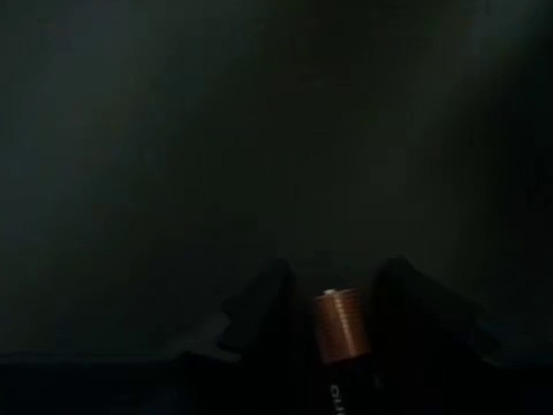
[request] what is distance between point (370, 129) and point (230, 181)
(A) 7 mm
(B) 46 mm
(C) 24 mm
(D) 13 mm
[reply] B
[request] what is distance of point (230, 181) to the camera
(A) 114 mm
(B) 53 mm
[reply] A
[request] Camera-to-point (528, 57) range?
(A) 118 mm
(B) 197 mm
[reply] A
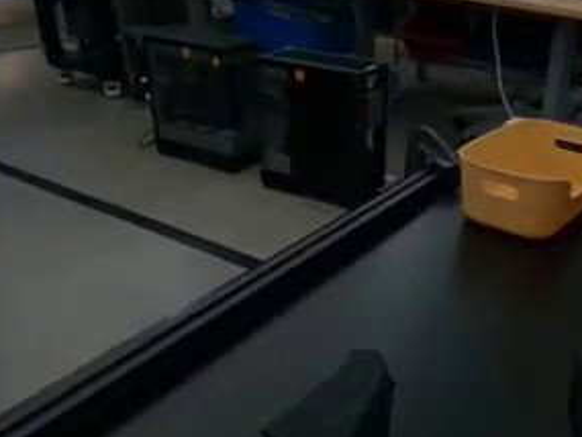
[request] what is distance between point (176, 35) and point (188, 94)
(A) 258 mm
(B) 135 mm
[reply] A
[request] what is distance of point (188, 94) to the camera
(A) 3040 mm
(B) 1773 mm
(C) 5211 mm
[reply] A
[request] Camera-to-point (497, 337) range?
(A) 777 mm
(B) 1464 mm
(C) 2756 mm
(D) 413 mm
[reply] D
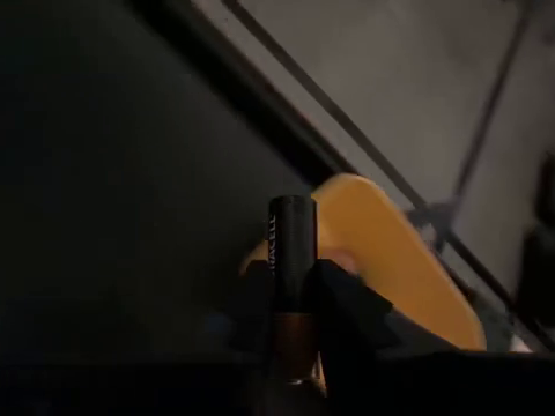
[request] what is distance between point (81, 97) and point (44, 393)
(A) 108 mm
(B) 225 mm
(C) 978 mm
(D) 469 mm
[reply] B
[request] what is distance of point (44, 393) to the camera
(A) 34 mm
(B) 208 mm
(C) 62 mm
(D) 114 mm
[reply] A
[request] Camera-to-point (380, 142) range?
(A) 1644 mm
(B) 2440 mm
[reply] A
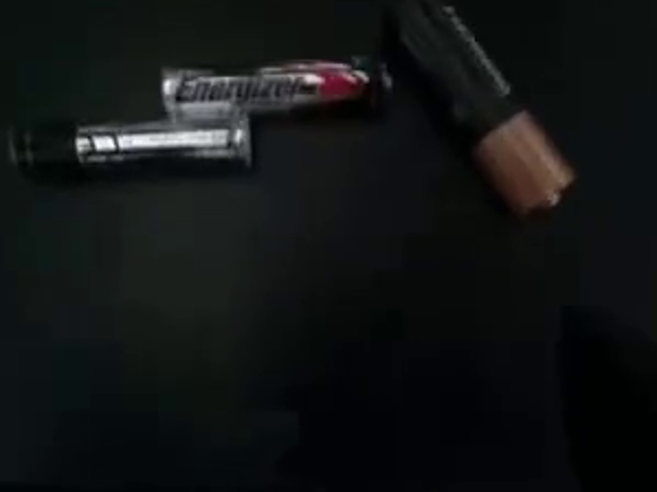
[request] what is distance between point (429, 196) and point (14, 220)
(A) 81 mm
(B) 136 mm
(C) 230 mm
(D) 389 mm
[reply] A
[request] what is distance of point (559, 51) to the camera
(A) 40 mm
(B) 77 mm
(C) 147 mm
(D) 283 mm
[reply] C
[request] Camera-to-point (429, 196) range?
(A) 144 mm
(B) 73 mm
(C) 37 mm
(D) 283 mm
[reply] A
